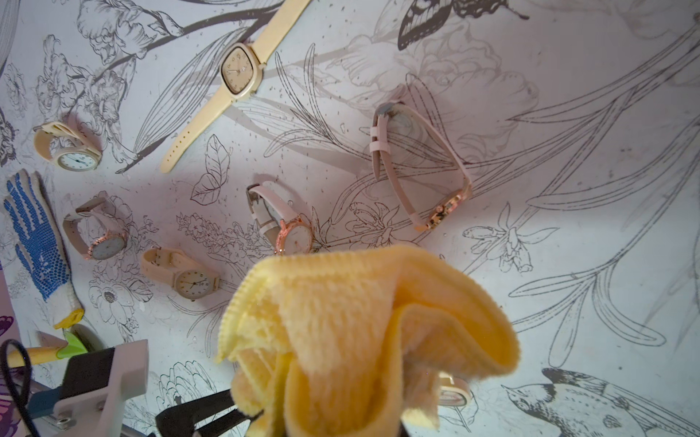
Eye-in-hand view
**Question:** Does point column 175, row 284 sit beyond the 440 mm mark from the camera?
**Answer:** no

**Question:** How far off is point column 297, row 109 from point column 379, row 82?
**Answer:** 63 mm

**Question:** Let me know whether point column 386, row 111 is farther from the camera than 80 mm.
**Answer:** yes

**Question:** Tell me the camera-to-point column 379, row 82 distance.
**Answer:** 160 mm

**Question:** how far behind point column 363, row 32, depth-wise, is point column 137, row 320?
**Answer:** 145 mm

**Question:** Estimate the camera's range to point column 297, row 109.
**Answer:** 183 mm

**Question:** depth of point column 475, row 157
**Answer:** 146 mm

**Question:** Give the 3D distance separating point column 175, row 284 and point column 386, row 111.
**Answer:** 227 mm

